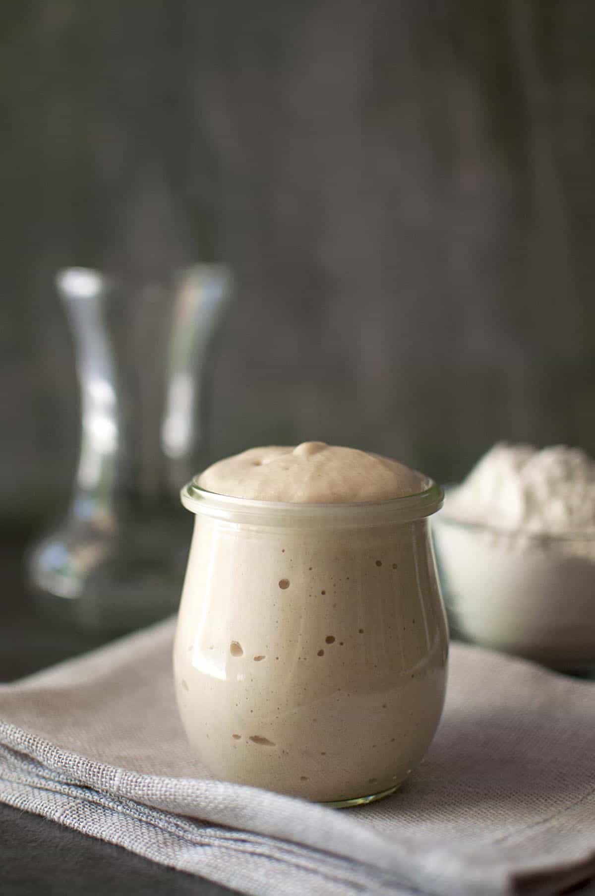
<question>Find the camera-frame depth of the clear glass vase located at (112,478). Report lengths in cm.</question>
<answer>63.7</answer>
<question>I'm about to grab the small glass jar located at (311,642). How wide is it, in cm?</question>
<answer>6.9</answer>
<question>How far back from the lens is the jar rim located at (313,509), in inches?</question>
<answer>15.2</answer>
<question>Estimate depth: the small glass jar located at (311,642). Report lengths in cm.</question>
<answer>38.8</answer>
